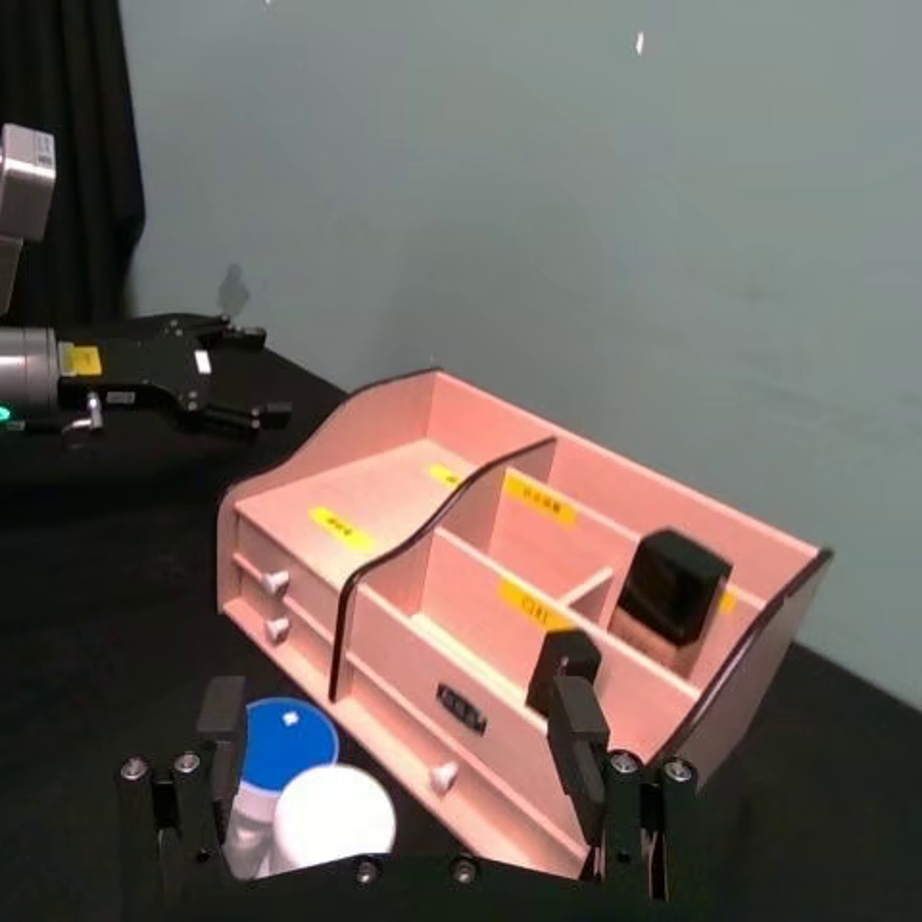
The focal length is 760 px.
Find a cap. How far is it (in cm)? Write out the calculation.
Location: (331, 826)
Opposite edges: (274, 823), (389, 803)
Size in the image = sqrt((389 - 274)**2 + (823 - 803)**2) = 117 px
Physical size ~ 3.3 cm
Depth = focal length * physical size / size in the image = 760 * 3.3 / 117 = 21.4 cm
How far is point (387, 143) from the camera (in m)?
0.711
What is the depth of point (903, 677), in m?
0.501
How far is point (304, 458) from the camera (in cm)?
49.0
